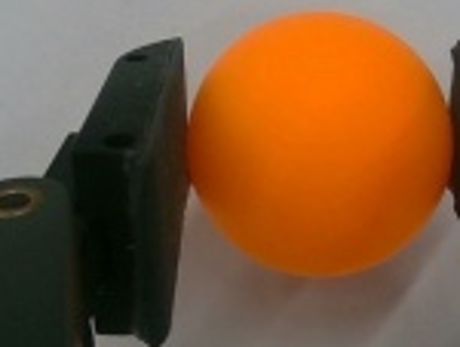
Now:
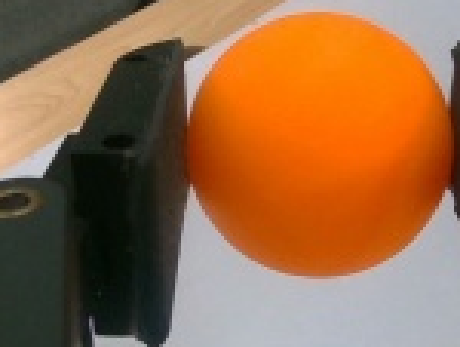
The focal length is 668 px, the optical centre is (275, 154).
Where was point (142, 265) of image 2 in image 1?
on the gripper
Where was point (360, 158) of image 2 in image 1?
moved
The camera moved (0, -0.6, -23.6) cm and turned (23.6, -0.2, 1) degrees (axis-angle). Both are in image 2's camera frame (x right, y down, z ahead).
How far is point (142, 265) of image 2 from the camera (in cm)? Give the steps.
In image 1: it moves with the camera, so can't triangulate
Depth by eye ≈ 8.1 cm
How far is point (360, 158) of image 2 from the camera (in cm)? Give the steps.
In image 1: it moved, so can't triangulate
Depth by eye ≈ 9.3 cm
